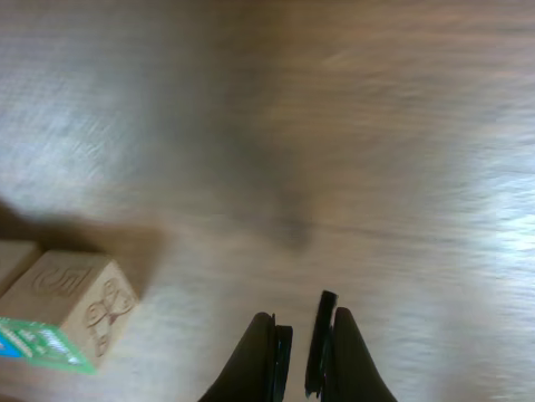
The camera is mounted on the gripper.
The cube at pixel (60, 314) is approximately four centimetres in width.
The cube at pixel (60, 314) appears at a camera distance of twelve centimetres.
